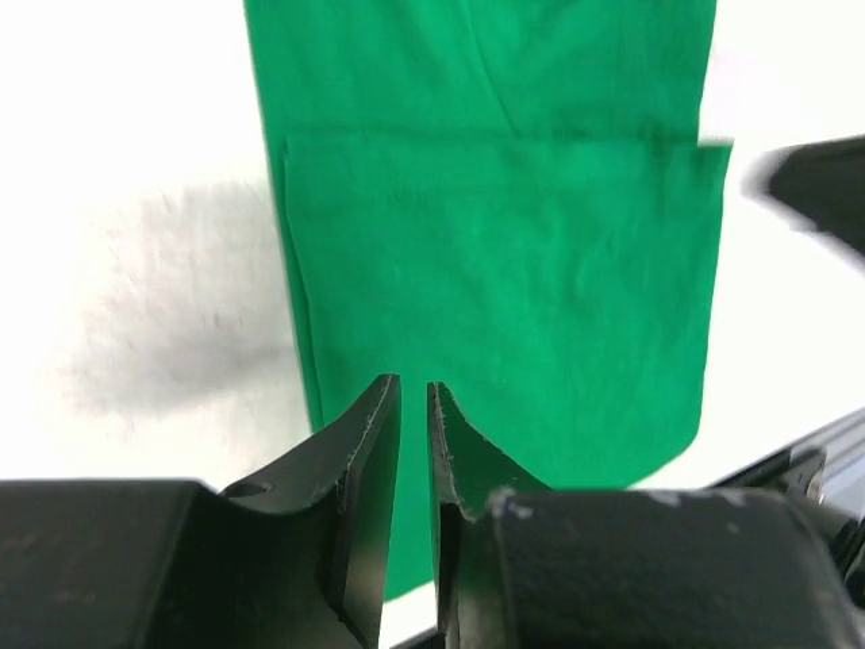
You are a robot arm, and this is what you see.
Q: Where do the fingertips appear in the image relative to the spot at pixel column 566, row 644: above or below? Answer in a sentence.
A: The fingertips appear above the spot at pixel column 566, row 644 in the image.
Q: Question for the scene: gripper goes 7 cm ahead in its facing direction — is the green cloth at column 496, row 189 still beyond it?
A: yes
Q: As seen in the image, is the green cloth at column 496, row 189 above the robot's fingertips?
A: Yes.
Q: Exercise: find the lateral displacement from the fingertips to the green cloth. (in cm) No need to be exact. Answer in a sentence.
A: The horizontal offset in the image from the tool tip to the green cloth is 3 cm to the right.
